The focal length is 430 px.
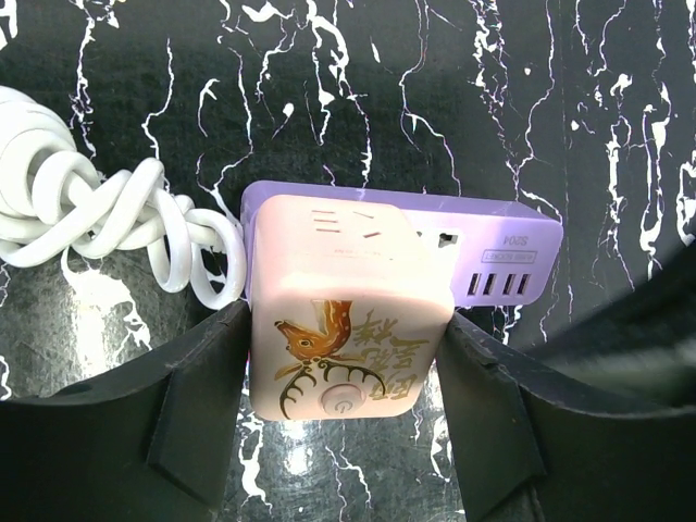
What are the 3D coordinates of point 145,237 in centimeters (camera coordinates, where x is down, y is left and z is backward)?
(-1.1, 8.3, -17.0)

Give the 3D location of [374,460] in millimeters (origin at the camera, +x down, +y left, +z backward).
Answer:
(108, -14, -232)

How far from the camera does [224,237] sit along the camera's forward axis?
17.8cm

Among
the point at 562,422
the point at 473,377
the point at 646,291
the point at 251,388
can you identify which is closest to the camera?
the point at 562,422

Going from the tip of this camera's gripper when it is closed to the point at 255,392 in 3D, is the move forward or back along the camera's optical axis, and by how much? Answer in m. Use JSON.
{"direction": "back", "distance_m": 0.022}

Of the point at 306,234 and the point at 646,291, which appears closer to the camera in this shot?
the point at 306,234

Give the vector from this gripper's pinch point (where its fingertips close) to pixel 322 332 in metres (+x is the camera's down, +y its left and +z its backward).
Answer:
(-0.001, 0.006, 0.031)

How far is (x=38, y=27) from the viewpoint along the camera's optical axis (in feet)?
0.58

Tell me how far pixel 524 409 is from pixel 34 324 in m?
0.20

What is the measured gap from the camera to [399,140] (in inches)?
9.19

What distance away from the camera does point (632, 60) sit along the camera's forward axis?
0.29m

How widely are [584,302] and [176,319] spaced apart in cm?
25.2

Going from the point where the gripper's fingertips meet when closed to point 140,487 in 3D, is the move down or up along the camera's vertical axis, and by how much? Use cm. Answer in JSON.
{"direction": "down", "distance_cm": 1.8}

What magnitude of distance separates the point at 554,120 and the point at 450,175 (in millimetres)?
87

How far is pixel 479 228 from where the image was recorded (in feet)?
0.65

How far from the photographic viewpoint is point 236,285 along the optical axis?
7.28 inches

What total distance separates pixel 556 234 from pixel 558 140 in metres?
0.09

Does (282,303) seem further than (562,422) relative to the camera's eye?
Yes

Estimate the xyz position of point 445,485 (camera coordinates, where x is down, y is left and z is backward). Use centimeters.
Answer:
(13.0, -5.6, -24.8)

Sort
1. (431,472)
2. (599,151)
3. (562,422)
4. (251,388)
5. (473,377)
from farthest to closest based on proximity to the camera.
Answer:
(599,151), (431,472), (251,388), (473,377), (562,422)

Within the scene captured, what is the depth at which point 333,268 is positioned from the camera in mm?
117

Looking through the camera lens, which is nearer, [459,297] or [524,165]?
[459,297]

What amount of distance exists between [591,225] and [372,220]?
20.6 centimetres

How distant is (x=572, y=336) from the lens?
17.8cm

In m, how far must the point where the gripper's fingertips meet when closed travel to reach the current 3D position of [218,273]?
0.08

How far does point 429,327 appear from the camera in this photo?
0.402 feet

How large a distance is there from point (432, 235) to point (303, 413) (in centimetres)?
9.9
